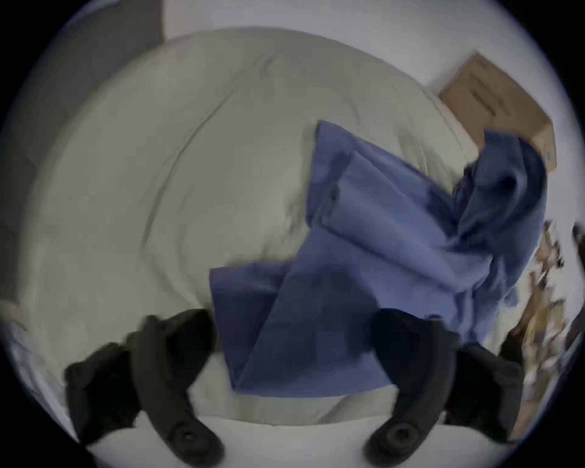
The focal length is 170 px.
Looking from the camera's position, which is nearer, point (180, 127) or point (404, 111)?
point (180, 127)

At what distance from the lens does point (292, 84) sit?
160 millimetres

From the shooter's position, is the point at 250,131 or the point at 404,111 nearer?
the point at 250,131

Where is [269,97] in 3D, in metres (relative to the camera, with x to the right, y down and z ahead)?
(-0.024, -0.142, 0.142)

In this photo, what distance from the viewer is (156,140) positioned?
0.346 feet

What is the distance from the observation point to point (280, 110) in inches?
5.45

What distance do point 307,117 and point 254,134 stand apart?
0.059 meters

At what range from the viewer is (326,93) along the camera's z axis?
16.8cm

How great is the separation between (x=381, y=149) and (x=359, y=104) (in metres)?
0.088

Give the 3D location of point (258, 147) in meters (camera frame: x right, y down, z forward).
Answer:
(-0.026, -0.067, 0.120)

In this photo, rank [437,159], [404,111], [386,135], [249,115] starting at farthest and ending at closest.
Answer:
[404,111] > [437,159] > [386,135] > [249,115]

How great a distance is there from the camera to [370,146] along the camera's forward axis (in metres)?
0.146

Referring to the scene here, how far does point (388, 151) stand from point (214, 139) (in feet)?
0.547

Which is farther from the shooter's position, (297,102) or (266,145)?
(297,102)

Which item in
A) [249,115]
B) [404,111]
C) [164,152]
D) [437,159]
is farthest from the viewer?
[404,111]

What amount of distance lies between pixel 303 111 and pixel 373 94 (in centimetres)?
17.0

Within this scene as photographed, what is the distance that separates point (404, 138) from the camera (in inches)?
6.89

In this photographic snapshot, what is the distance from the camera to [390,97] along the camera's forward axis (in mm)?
222

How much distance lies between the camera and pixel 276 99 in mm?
143

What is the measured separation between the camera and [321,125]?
0.143 meters

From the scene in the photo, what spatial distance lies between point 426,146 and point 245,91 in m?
0.258

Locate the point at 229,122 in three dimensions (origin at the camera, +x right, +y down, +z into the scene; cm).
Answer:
(-5.4, -9.6, 12.2)

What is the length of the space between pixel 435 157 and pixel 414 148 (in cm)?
5.6
